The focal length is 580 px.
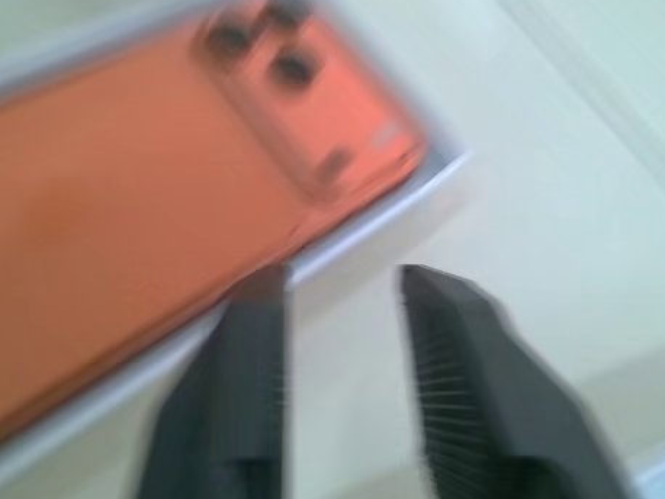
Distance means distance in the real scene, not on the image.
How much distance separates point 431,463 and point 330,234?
0.104 meters

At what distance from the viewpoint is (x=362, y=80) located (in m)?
0.190

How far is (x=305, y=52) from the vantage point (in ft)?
0.613

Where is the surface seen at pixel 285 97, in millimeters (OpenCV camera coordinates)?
(-15, -47, 177)

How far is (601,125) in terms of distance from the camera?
10.03 inches

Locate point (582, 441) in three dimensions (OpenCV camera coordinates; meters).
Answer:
(0.027, 0.021, 0.064)

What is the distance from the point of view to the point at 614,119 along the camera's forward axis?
25.9cm

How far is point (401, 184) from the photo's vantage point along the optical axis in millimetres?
192

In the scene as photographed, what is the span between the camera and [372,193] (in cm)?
17.4

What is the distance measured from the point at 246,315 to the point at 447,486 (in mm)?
34

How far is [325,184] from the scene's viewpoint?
0.545 ft

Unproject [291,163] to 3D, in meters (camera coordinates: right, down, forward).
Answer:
(-0.012, -0.025, 0.167)

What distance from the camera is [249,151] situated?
6.53 inches

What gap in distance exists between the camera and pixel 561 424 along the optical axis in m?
0.065
